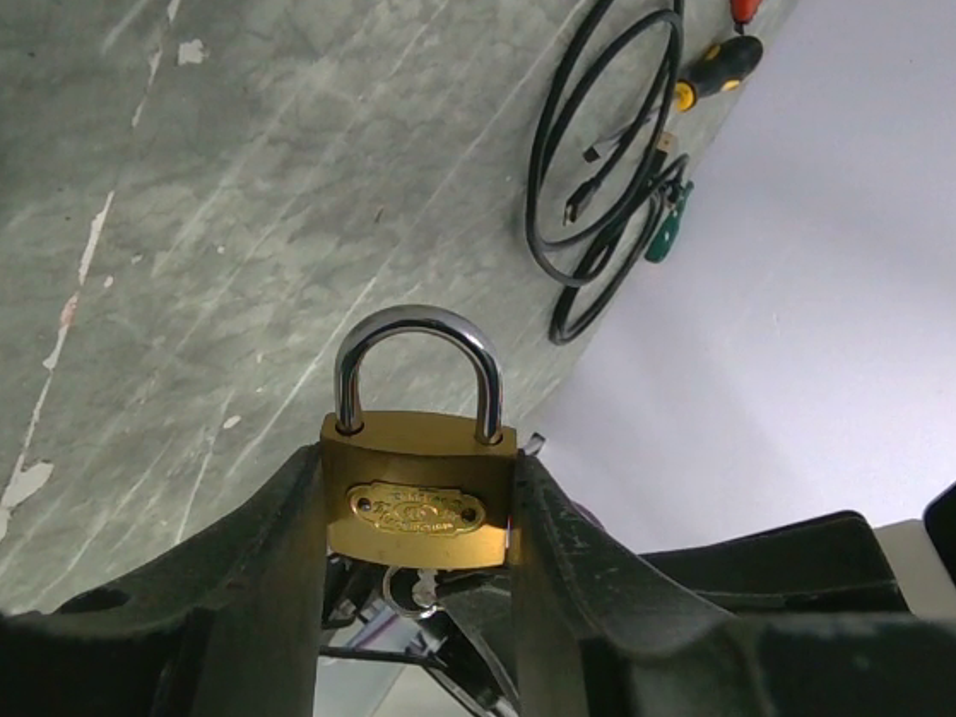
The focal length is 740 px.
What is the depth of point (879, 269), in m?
0.670
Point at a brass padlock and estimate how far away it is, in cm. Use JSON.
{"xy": [414, 464], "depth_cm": 13.4}
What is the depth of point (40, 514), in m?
0.218
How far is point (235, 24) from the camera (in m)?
0.174
